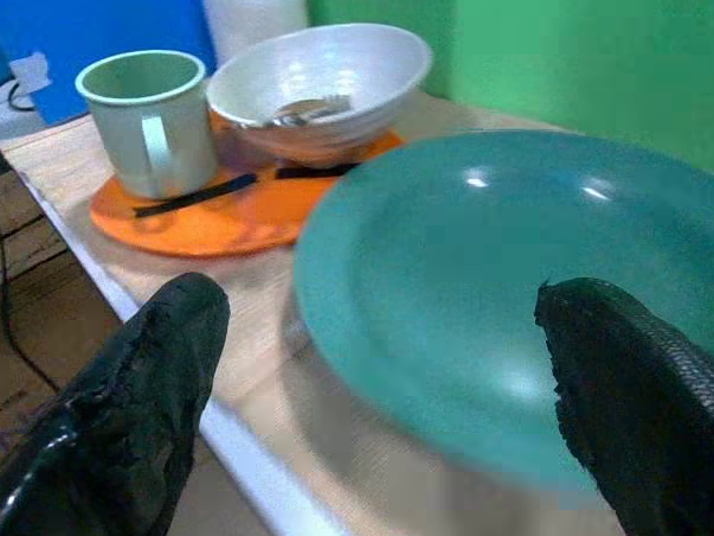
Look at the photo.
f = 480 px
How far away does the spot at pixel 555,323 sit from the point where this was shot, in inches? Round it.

4 inches

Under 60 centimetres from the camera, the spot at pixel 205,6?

yes

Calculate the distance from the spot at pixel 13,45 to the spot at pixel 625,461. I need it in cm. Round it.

55 centimetres

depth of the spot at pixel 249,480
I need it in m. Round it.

0.19 metres

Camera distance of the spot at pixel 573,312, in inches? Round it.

3 inches

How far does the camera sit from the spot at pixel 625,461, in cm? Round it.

7 centimetres

